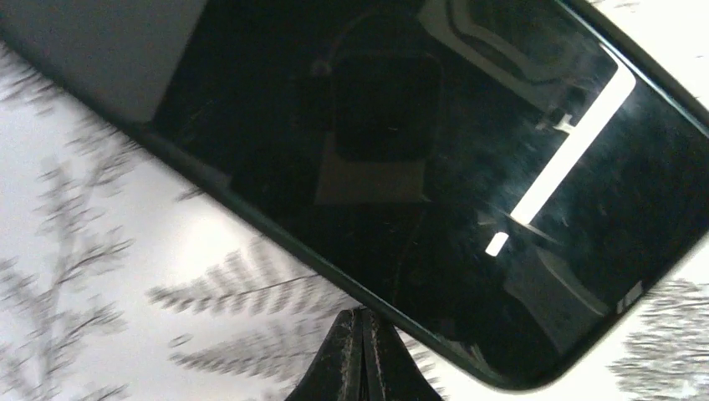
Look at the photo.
Measured from the camera, the spot at pixel (621, 317) is 90 millimeters away.
As far as I can tell, the phone at (436, 167) is 82 millimeters from the camera.
Straight-line distance, the phone at (436, 167) to the spot at pixel (226, 247): 56 millimeters.
